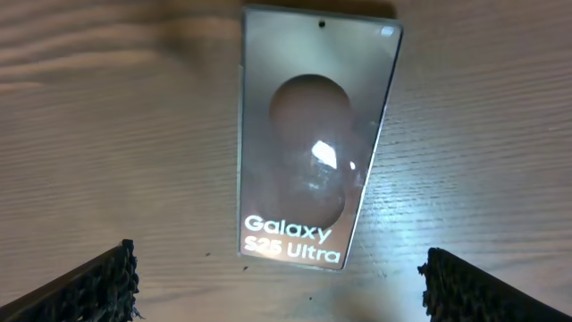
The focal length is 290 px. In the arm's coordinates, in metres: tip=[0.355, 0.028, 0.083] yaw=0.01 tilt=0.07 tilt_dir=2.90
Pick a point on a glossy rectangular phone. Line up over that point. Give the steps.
Glossy rectangular phone: pixel (320, 56)
Where the gripper would land: (296, 157)
Error right in the image ≈ 0.011 m
Error up in the image ≈ 0.057 m
Image right, in the arm's axes = (cos(yaw), sin(yaw)) = (cos(0.01), sin(0.01)) = (1.000, 0.010)
Image up, in the arm's axes = (-sin(yaw), cos(yaw)) = (-0.010, 1.000)
Move = error right × image right + error up × image up = 0.011 × (1.000, 0.010) + 0.057 × (-0.010, 1.000) = (0.010, 0.057) m
New position = tip + move = (0.355, 0.028) + (0.010, 0.057) = (0.365, 0.085) m
Distance to move = √(0.010² + 0.057²) = 0.058 m
Lined up already (within 0.02 m)? 0.058 ≥ 0.02, so no
